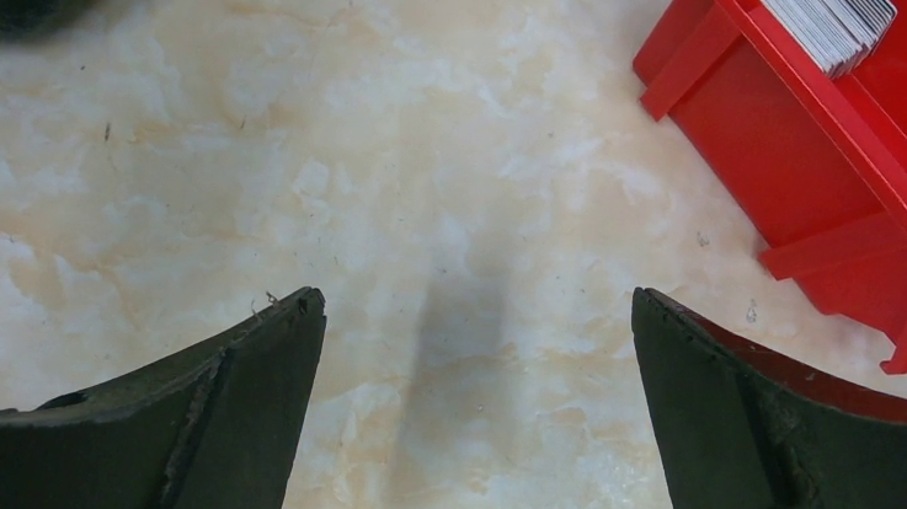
To get my fingers lined up with the red bin at pixel column 846, row 156, which way and how far do I move sideways? 12 centimetres to the right
Please estimate how far the red bin at pixel column 846, row 156 lies ahead of the gripper tips along its pointing axis. about 5 centimetres
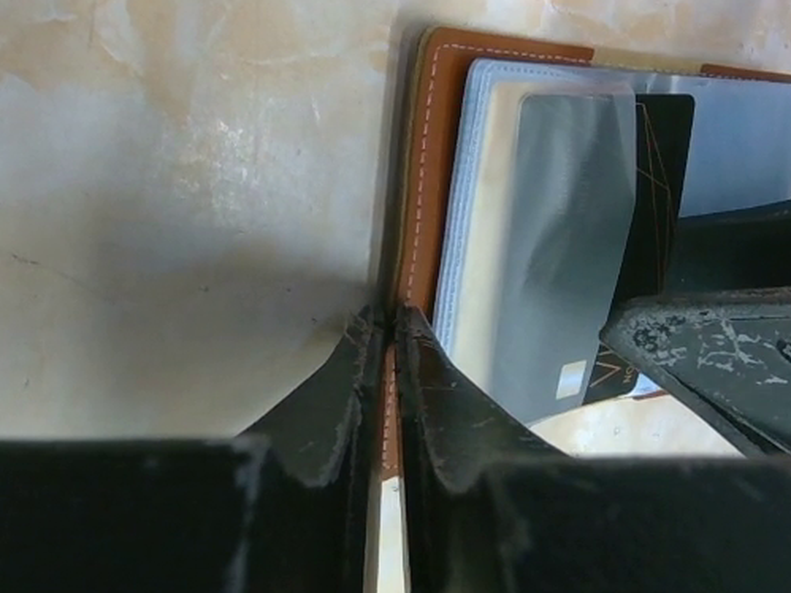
Please estimate how far the brown wallet at pixel column 454, row 48 lies ahead of the gripper tips along its pointing axis. about 4 centimetres
